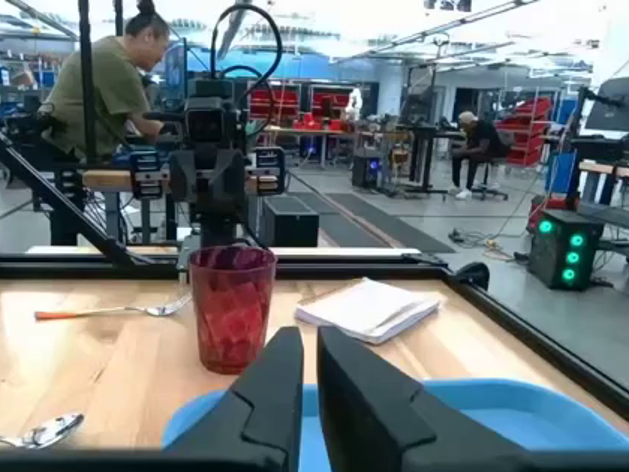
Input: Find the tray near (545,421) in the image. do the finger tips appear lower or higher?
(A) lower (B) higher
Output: B
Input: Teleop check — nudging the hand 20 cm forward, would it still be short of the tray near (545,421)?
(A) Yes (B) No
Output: A
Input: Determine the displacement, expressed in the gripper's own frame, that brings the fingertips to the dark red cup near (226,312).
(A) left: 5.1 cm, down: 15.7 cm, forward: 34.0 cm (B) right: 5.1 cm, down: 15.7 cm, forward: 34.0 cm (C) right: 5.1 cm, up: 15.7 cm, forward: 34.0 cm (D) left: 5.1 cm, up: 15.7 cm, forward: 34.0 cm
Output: A
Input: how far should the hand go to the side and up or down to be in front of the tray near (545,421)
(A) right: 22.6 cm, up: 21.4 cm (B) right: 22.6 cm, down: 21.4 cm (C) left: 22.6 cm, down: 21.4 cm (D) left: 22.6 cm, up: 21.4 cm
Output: B
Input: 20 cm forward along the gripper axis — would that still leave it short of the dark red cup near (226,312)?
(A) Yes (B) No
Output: A
